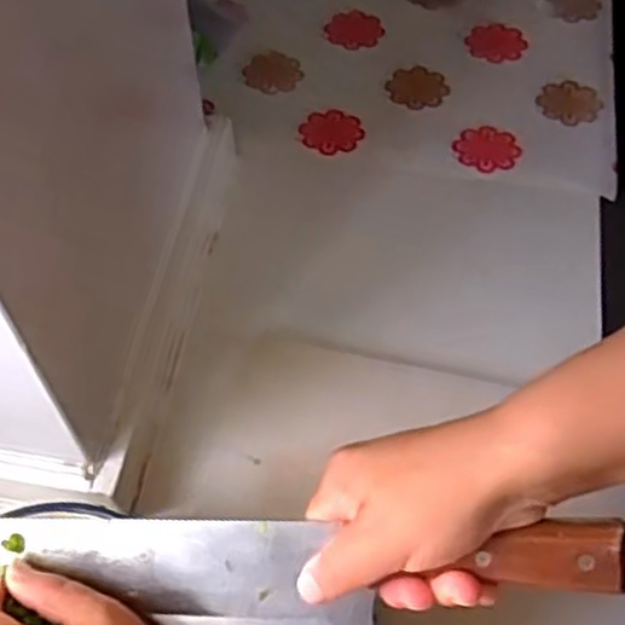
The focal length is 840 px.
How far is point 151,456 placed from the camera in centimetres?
57.4

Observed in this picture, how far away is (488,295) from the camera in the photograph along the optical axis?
0.64 metres

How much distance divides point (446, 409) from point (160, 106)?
1.127 feet

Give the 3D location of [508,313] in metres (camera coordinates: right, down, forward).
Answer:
(0.145, 0.001, 0.632)

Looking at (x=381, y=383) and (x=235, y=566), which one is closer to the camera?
(x=235, y=566)

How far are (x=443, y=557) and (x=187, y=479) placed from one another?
256 millimetres

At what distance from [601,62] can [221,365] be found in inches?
17.69

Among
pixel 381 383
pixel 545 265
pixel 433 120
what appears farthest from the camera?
pixel 433 120

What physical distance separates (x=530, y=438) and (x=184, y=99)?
0.46 meters

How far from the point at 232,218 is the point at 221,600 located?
351 millimetres

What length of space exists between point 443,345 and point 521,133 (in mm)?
221

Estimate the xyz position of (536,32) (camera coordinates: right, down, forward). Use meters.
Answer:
(0.202, -0.254, 0.776)

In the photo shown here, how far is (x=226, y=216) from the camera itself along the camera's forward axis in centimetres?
67.4

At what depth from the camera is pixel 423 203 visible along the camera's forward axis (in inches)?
27.36

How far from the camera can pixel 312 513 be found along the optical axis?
1.263ft

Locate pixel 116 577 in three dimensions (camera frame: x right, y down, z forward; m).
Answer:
(-0.095, 0.128, 0.402)

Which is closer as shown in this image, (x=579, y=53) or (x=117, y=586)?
(x=117, y=586)

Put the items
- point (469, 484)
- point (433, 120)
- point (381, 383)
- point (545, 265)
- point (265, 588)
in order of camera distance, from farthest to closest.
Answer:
point (433, 120) > point (545, 265) > point (381, 383) > point (265, 588) > point (469, 484)

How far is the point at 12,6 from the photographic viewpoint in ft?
2.50

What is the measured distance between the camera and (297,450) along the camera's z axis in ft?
1.87

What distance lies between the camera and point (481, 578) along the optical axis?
36.1 centimetres

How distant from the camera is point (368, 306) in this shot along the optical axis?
2.081ft
